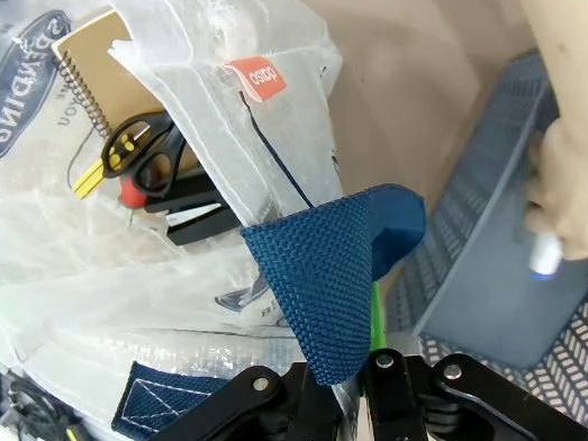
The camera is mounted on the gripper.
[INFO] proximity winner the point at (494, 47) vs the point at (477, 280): point at (494, 47)
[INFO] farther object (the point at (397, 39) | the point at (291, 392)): point at (397, 39)
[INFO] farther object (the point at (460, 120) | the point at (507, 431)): point at (460, 120)
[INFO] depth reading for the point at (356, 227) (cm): 11
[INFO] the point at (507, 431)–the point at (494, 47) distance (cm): 34
